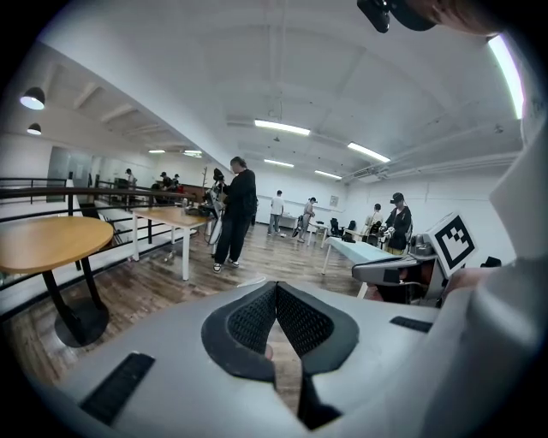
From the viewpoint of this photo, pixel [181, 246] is 219.7 centimeters away.
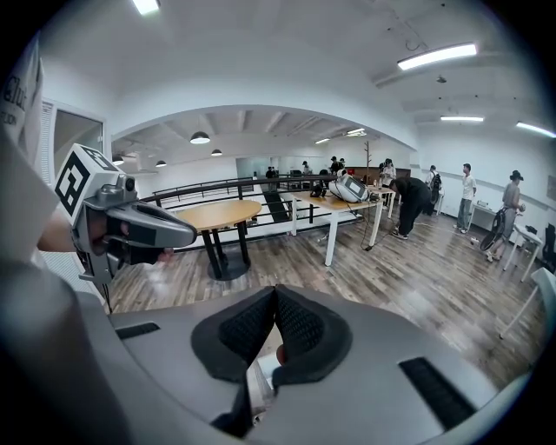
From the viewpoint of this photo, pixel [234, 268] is 153.5 centimeters away.
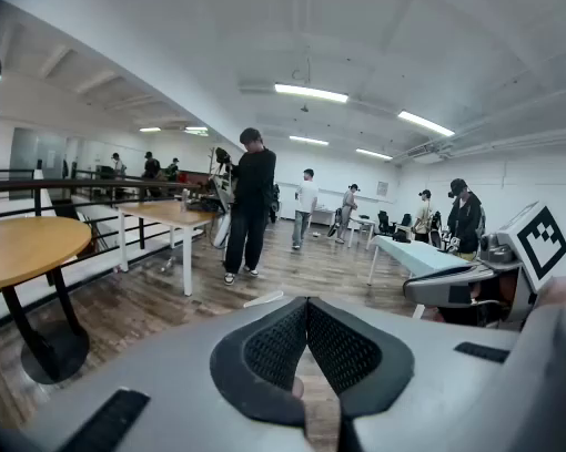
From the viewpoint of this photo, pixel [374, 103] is 288.9 centimeters away.
